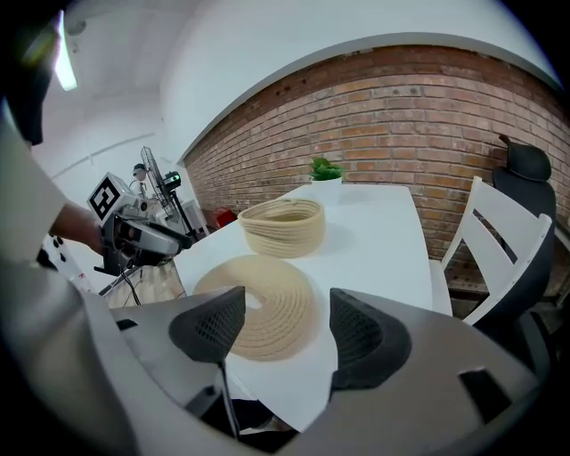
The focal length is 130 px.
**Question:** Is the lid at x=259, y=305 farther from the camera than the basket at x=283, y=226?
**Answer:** no

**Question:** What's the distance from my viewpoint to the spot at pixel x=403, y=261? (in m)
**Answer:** Roughly 0.196 m.

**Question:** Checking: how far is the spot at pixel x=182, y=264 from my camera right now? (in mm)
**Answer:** Close to 333 mm.

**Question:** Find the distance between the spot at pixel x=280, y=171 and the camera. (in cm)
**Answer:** It's roughly 95.0 cm from the lens.

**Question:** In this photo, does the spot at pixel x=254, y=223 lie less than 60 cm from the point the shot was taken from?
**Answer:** yes

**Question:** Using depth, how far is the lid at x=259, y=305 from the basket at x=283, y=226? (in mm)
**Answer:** Roughly 137 mm in a straight line.

